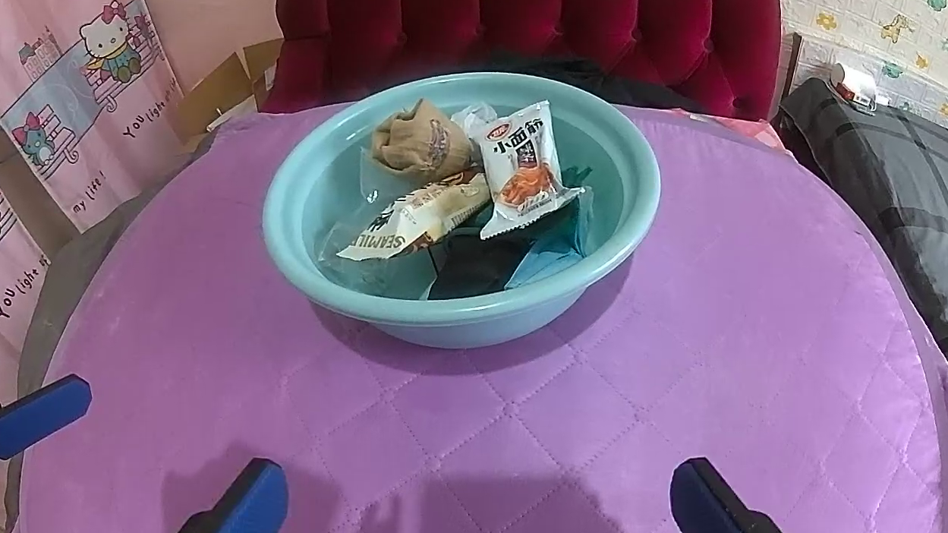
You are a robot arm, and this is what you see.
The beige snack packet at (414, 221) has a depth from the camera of 0.300 m.
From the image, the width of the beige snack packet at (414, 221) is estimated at 0.038 m.
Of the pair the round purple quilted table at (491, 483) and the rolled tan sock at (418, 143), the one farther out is the rolled tan sock.
